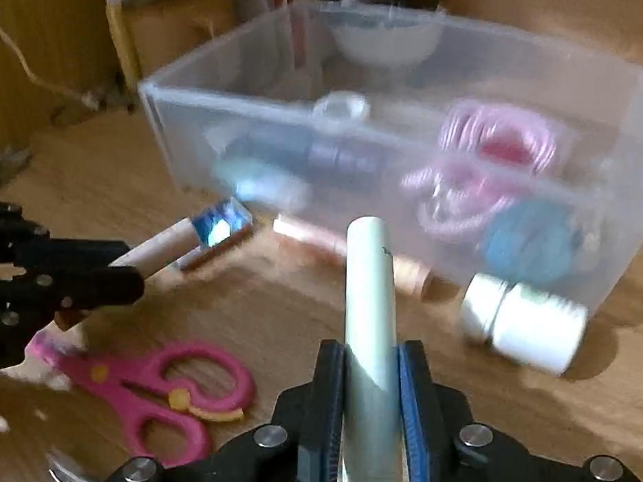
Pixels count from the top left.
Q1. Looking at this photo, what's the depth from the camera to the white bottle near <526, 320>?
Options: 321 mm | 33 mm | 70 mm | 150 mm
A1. 150 mm

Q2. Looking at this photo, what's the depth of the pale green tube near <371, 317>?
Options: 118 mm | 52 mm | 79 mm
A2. 118 mm

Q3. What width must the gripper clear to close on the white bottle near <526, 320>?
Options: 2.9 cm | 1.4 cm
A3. 2.9 cm

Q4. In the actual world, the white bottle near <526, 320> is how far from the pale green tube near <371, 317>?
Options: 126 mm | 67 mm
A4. 67 mm

